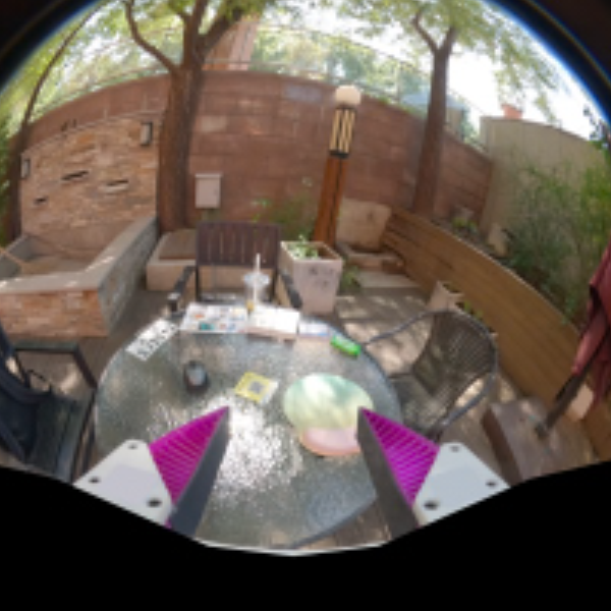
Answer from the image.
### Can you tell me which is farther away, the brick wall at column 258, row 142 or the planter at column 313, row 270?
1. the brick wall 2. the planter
1.

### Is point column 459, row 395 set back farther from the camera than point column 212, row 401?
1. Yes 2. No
1.

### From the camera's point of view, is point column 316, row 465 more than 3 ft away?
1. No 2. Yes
1.

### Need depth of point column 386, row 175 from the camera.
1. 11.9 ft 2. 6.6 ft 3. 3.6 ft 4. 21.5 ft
1.

